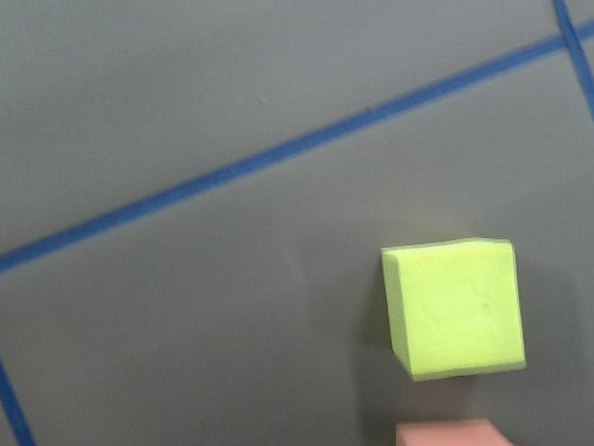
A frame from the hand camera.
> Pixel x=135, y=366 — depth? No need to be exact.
0.34 metres
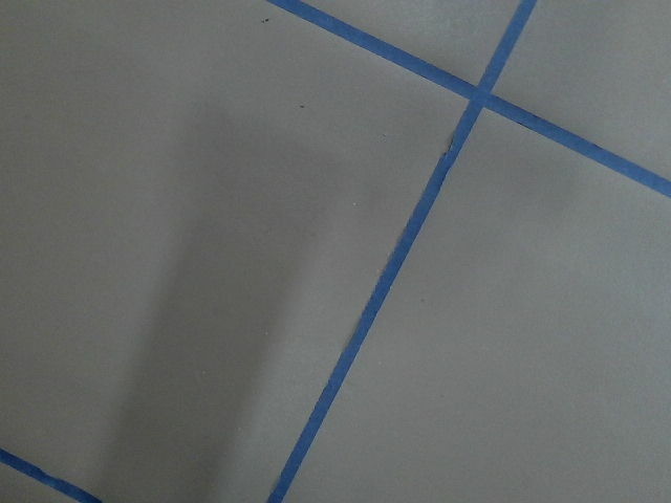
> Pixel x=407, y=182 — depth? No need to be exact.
0.34 metres
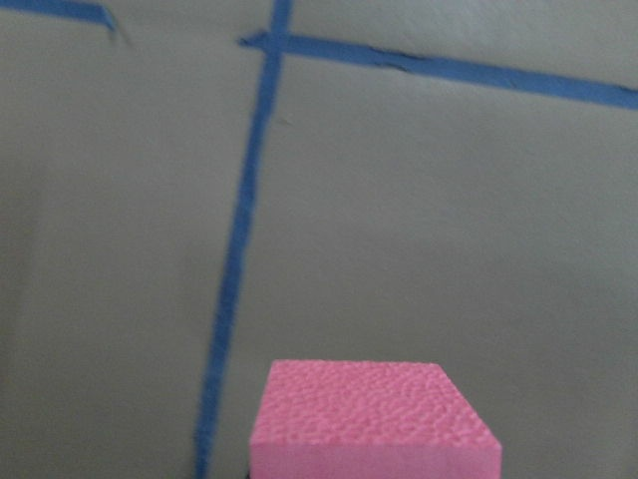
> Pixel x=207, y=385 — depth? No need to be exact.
0.23 metres
